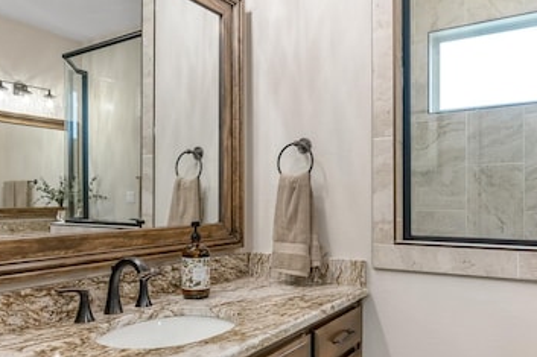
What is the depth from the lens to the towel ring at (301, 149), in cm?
200.0
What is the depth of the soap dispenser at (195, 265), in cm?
168.6
